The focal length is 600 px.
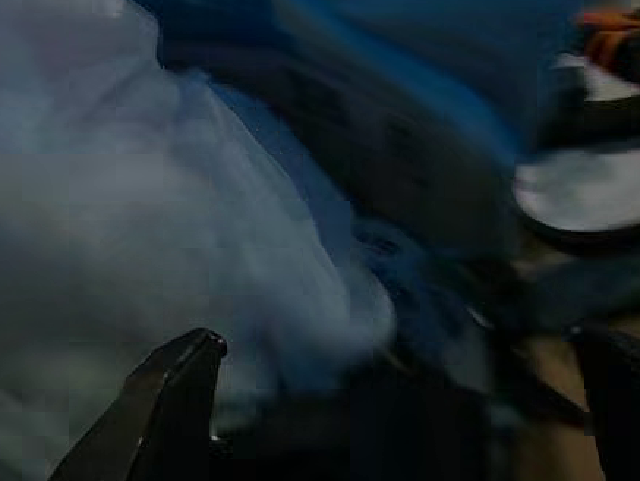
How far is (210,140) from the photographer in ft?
0.425

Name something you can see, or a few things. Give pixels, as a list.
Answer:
- bag [73, 244]

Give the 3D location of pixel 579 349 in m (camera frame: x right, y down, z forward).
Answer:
(0.047, 0.020, 0.106)

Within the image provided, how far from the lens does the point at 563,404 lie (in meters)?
0.223

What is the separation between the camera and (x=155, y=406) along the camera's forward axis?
0.078 meters

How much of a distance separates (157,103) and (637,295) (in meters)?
0.199

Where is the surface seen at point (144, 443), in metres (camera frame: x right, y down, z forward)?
(-0.021, 0.024, 0.073)

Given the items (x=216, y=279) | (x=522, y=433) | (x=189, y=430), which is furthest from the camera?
(x=522, y=433)

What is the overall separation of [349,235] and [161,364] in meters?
0.080

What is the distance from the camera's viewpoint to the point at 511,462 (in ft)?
0.703

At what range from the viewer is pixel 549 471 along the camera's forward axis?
20.7 centimetres

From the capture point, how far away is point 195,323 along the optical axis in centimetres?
12.2

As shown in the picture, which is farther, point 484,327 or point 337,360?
point 484,327

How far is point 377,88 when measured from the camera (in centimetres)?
15.9

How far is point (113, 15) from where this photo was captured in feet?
0.446

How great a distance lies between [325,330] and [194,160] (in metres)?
0.046

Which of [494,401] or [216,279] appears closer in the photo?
[216,279]
